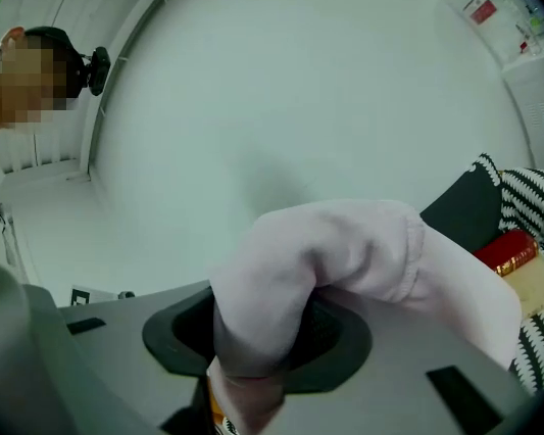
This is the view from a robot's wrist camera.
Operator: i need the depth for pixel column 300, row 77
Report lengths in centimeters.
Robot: Approx. 45.4 cm.
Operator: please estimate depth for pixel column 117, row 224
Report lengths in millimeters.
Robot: Approx. 1204 mm.
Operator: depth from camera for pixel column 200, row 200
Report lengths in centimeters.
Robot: Approx. 76.1 cm.
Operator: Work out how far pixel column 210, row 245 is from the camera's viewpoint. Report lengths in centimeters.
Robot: Approx. 84.7 cm.
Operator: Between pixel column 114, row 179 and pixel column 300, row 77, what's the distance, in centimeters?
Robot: Approx. 163.4 cm.
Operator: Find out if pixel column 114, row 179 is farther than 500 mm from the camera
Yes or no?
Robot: Yes.
